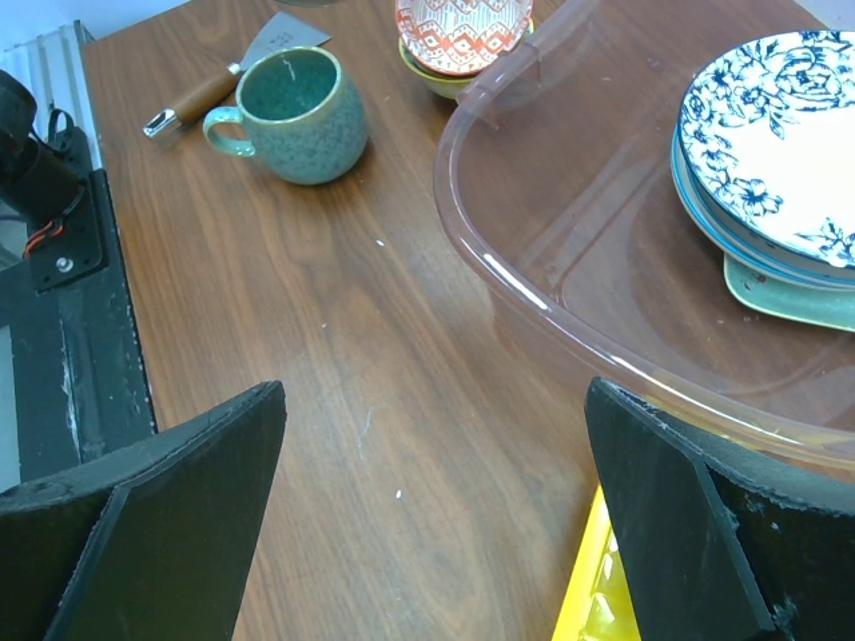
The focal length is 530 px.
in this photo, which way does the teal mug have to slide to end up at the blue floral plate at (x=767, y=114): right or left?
Right.
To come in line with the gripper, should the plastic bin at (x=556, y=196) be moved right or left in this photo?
Left.
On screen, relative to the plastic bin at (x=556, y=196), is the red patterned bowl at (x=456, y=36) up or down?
Up.
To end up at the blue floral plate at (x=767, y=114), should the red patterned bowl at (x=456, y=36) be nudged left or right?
Right.
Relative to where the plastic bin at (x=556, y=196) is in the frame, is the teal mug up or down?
Up.
